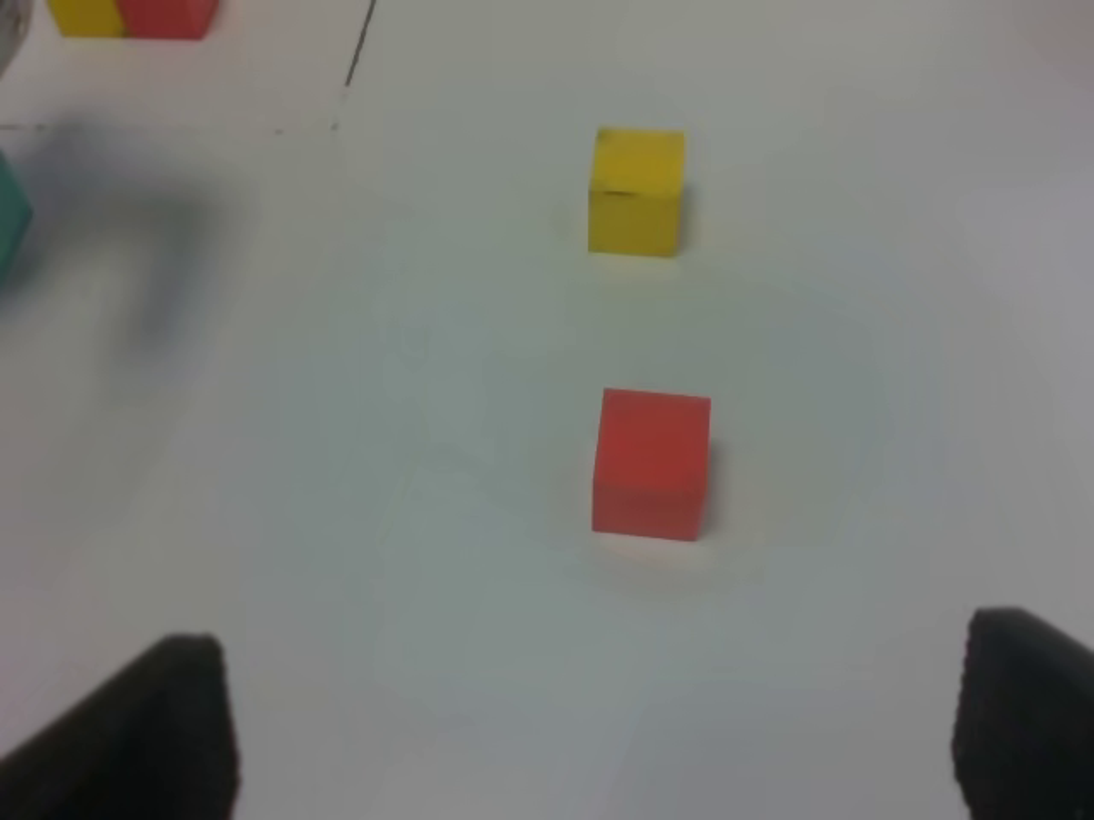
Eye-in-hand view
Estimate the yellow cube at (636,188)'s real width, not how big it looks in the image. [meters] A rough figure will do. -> Probably around 0.04 meters.
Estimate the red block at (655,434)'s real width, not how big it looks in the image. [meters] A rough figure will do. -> Probably around 0.04 meters.
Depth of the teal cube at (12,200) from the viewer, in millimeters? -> The teal cube at (12,200) sits about 469 millimeters away.
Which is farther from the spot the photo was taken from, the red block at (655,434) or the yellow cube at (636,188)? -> The yellow cube, by depth.
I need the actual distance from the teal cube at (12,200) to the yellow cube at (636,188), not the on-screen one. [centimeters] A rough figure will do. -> It's about 28 centimeters.
